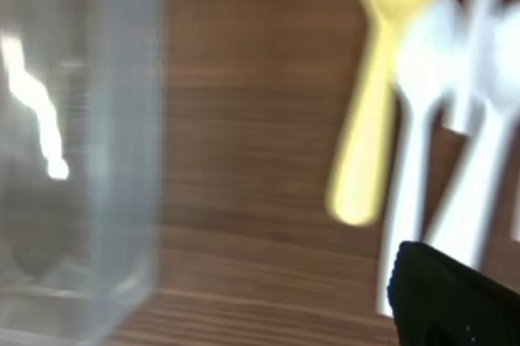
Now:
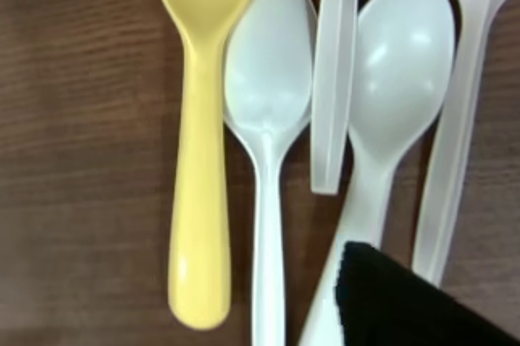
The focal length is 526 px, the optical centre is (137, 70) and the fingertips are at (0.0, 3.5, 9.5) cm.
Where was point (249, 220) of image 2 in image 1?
[399, 148]
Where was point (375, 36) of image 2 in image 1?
[505, 34]
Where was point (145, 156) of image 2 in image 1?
[332, 100]
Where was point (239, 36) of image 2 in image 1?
[412, 26]
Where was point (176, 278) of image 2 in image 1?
[336, 187]
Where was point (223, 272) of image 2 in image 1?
[376, 179]
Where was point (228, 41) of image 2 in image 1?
[404, 27]
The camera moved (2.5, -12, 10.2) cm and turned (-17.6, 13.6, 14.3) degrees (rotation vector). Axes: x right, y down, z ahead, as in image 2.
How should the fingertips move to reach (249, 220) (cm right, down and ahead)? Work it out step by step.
In image 1: (399, 148)
Lens distortion: small
With the camera's turn undone = (399, 148) rotated by (17.6, -13.6, -14.3) degrees = (251, -62)
Shift in y = -62 - 220 = -282 px
Pixels from centre = -62 - 70 = -132 px
Depth = (focal length × move down - pixels from centre × move ahead) / shift = (526 × (-12) - (-132) × 10.2) / (-282) = (-6312 - (-1346.4)) / (-282) = -4965.6 / (-282) = 17.6 cm
Right of the camera = (x - centre x) × depth / focal length = (249 - 137) × 17.6 / 526 = 3.7 cm
Down from the camera = (y - centre y) × depth / focal length = (220 - 70) × 17.6 / 526 = 5.0 cm
Offset = (right, down, depth) - fingertips = (3.7, 5.0, 17.6) - (0.0, 3.5, 9.5) = (3.7, 1.5, 8.1) cm
Would closing now pinch that exact spot? no
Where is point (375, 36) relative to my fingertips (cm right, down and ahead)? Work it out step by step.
In image 1: (505, 34)
Lens distortion: small
With the camera's turn undone = (505, 34) rotated by (17.6, -13.6, -14.3) degrees = (329, -196)
Shift in y = -196 - 36 = -232 px
Pixels from centre = -196 - 70 = -266 px
Depth = (focal length × move down - pixels from centre × move ahead) / shift = (526 × (-12) - (-266) × 10.2) / (-232) = (-6312 - (-2713.2)) / (-232) = -3598.8 / (-232) = 15.5 cm
Right of the camera = (x - centre x) × depth / focal length = (375 - 137) × 15.5 / 526 = 7.0 cm
Down from the camera = (y - centre y) × depth / focal length = (36 - 70) × 15.5 / 526 = -1.0 cm
Offset = (right, down, depth) - fingertips = (7.0, -1.0, 15.5) - (0.0, 3.5, 9.5) = (7.0, -4.5, 6.0) cm
Would closing now pinch that exact spot? no
